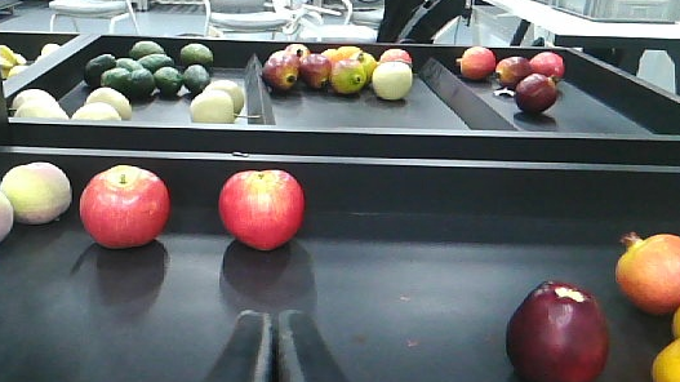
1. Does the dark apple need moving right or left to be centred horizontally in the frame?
right
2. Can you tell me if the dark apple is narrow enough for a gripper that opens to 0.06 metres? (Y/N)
N
